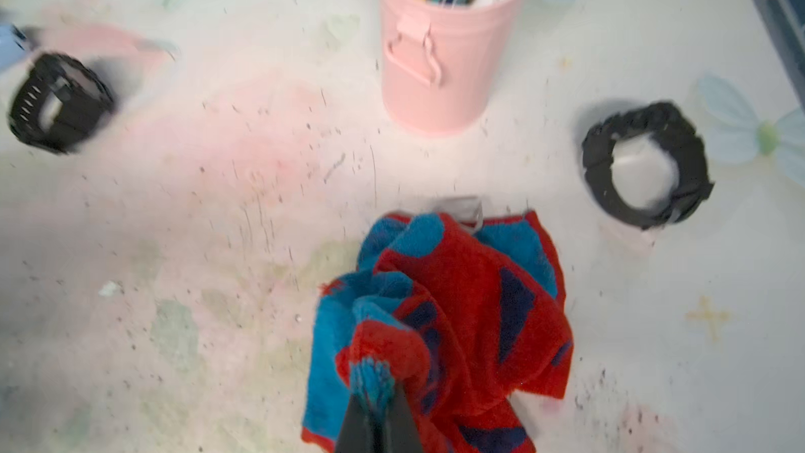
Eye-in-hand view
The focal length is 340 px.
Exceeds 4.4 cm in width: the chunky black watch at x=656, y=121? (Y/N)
Y.
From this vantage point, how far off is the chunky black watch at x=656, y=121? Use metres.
0.241 m.
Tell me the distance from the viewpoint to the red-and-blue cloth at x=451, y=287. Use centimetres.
19.2 cm.
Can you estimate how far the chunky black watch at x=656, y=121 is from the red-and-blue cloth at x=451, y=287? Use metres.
0.191 m.
